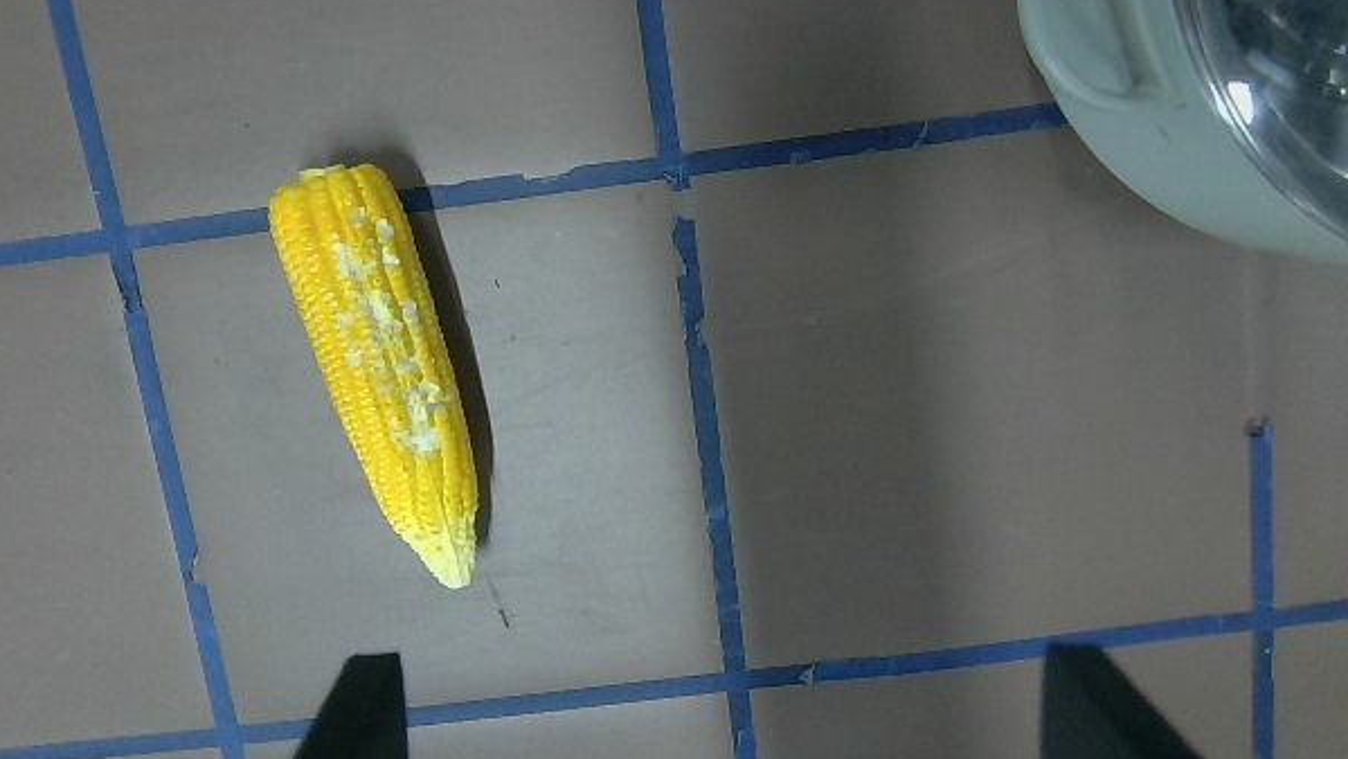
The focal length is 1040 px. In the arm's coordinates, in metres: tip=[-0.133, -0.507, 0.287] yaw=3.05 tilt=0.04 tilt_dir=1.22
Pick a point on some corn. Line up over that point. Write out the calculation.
Corn: pixel (340, 226)
Going straight down, the gripper lands at: (674, 332)
Gap right in the picture ≈ -0.126 m
Gap up in the picture ≈ 0.053 m
Picture right, in the arm's axes = (cos(yaw), sin(yaw)) = (cos(3.05), sin(3.05)) = (-0.996, 0.091)
Picture up, in the arm's axes = (-sin(yaw), cos(yaw)) = (-0.091, -0.996)
Move = gap right · picture right + gap up · picture up = -0.126 · (-0.996, 0.091) + 0.053 · (-0.091, -0.996) = (0.121, -0.064) m
Target = tip + move = (-0.133, -0.507) + (0.121, -0.064) = (-0.012, -0.571) m
Length of the move = √(0.121² + (-0.064)²) = 0.137 m
Lined up before moving (within 0.02 m)? 0.137 ≥ 0.02, so no
